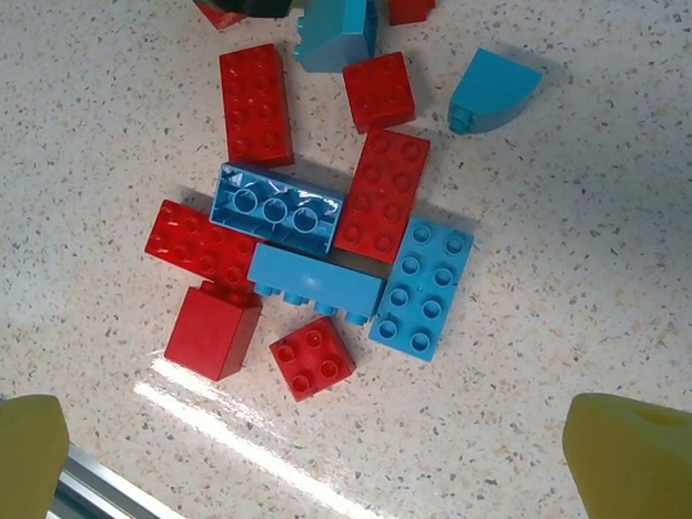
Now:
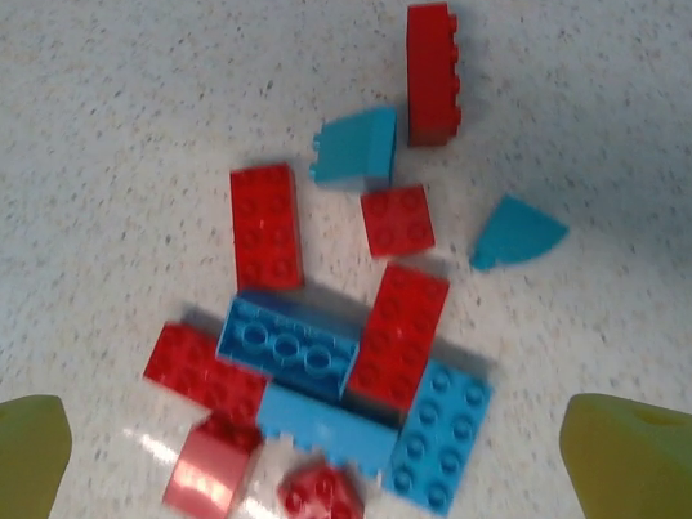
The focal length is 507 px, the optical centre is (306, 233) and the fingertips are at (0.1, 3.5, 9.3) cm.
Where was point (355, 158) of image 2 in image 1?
[332, 23]
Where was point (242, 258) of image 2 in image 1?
[233, 133]
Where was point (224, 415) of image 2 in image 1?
[219, 279]
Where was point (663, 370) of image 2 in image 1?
[642, 217]
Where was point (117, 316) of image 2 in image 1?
[122, 206]
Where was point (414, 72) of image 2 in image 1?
out of view
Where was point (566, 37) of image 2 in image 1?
out of view
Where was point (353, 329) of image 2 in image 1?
[339, 194]
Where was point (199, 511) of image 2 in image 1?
[196, 364]
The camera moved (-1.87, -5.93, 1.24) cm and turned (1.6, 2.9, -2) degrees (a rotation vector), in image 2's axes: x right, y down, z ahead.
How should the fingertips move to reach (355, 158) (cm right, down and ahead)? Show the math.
Same point in image 1: (332, 23)
Lens distortion: small
Without the rotation = (332, 23) rotated by (-1.6, -2.9, 2) degrees = (313, 40)
Shift in y = 40 - 158 = -118 px
Pixels from centre = 40 - 233 = -193 px
Depth = (focal length × move down - pixels from centre × move ahead) / shift = (507 × (-5.93) - (-193) × 1.24) / (-118) = (-3006.51 - (-239.32)) / (-118) = -2767.19 / (-118) = 23.5 cm
Right of the camera = (x - centre x) × depth / focal length = (355 - 306) × 23.5 / 507 = 2.3 cm
Down from the camera = (y - centre y) × depth / focal length = (158 - 233) × 23.5 / 507 = -3.5 cm
Offset = (right, down, depth) - fingertips = (2.3, -3.5, 23.5) - (0.1, 3.5, 9.3) = (2.2, -7.0, 14.2) cm
Is that point where the fingertips would close? no
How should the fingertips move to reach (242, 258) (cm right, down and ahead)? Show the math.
Same point in image 1: (233, 133)
Lens distortion: small
Without the rotation = (233, 133) rotated by (-1.6, -2.9, 2) degrees = (210, 144)
Shift in y = 144 - 258 = -114 px
Pixels from centre = 144 - 233 = -89 px
Depth = (focal length × move down - pixels from centre × move ahead) / shift = (507 × (-5.93) - (-89) × 1.24) / (-114) = (-3006.51 - (-110.36)) / (-114) = -2896.15 / (-114) = 25.4 cm
Right of the camera = (x - centre x) × depth / focal length = (242 - 306) × 25.4 / 507 = -3.2 cm
Down from the camera = (y - centre y) × depth / focal length = (258 - 233) × 25.4 / 507 = 1.3 cm
Offset = (right, down, depth) - fingertips = (-3.2, 1.3, 25.4) - (0.1, 3.5, 9.3) = (-3.3, -2.2, 16.1) cm
Is that point where the fingertips would close? no
